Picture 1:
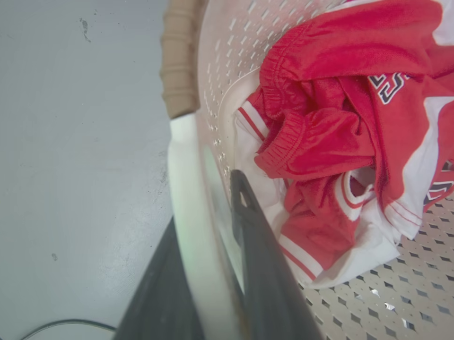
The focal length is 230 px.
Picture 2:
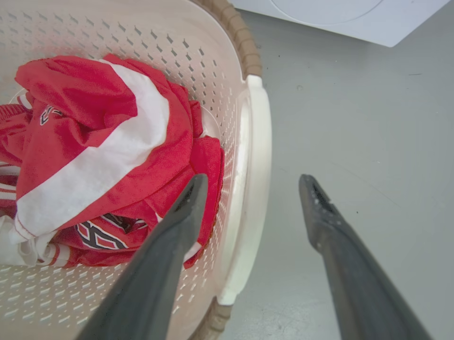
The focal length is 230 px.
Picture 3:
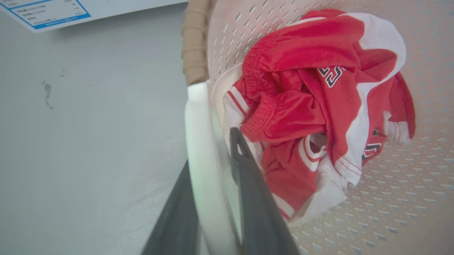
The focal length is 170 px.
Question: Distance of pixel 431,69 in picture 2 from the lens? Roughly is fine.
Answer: 0.28 m

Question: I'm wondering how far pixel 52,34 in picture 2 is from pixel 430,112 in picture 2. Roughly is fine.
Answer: 0.42 m

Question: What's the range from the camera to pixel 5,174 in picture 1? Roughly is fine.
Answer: 0.40 m

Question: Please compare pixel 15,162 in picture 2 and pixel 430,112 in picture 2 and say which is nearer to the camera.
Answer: pixel 15,162 in picture 2

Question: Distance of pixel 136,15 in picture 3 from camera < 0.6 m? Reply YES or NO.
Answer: YES

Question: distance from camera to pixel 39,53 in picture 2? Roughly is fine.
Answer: 0.23 m

